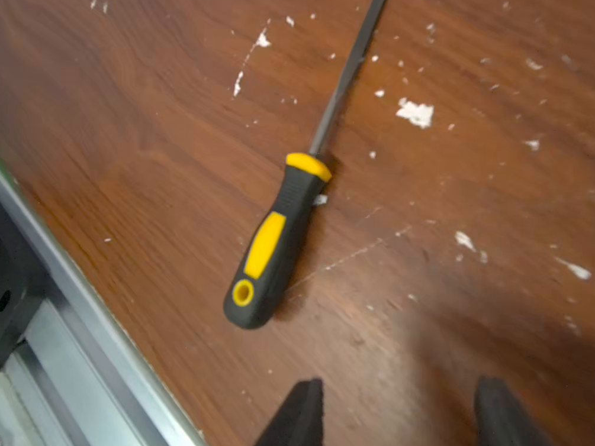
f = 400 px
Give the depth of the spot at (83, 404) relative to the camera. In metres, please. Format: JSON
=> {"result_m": 0.218}
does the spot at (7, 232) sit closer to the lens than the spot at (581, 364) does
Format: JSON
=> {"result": false}
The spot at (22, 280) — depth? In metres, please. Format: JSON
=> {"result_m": 0.236}
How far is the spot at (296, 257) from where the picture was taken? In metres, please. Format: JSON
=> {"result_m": 0.161}
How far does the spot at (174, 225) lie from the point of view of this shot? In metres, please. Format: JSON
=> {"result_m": 0.201}
